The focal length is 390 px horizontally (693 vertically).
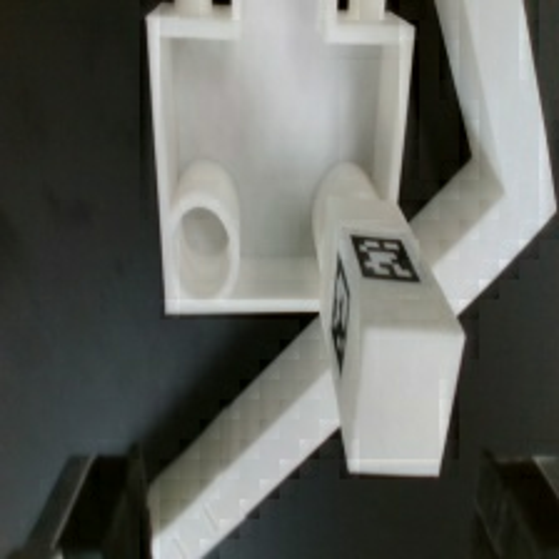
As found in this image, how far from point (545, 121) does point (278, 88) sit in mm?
135

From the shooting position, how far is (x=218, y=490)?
0.670 ft

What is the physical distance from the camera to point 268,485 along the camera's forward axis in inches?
8.06

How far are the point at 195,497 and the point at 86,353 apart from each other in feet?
0.240

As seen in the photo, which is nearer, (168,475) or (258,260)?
(258,260)

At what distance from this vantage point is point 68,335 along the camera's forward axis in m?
0.208

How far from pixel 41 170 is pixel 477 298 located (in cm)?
22.8

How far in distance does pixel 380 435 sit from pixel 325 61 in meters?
0.101

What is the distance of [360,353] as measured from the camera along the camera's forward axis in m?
0.118

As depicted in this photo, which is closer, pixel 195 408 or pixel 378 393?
pixel 378 393

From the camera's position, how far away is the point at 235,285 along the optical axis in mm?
184

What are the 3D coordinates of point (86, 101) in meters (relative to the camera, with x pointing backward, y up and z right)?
(-0.178, 0.044, -0.089)

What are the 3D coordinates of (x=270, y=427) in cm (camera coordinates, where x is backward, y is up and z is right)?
(-19.7, -4.3, -0.6)

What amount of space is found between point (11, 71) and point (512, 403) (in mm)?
286

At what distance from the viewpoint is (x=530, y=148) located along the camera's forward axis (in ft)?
0.557

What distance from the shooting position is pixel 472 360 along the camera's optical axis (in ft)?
0.764

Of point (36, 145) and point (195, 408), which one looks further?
point (195, 408)

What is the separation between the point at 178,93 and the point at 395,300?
0.364ft

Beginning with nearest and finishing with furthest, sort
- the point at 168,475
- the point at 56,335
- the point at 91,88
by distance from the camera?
the point at 91,88, the point at 56,335, the point at 168,475

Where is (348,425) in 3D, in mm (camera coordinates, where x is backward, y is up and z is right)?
(-130, -28, 21)

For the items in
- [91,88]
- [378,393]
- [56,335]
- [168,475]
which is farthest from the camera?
[168,475]

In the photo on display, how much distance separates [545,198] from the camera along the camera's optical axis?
0.177 m

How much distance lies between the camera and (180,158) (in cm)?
18.6
